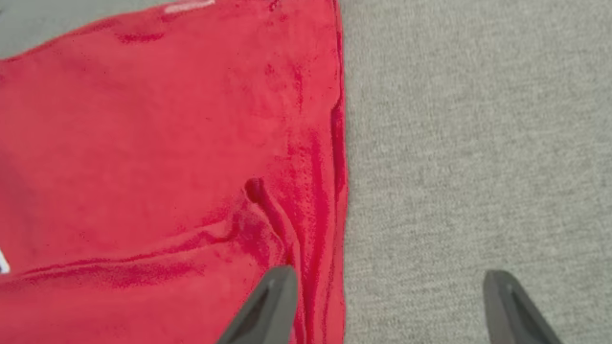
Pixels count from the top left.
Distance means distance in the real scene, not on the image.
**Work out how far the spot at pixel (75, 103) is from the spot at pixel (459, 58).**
18.2 centimetres

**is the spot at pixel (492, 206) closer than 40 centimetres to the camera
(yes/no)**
Yes

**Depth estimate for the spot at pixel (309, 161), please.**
18.1 centimetres

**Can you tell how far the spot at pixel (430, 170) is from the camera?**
17.0 centimetres

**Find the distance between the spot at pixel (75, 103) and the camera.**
25.0 centimetres

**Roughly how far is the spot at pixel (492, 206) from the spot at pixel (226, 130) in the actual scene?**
11.3 centimetres

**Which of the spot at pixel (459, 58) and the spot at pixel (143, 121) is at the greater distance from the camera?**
The spot at pixel (143, 121)

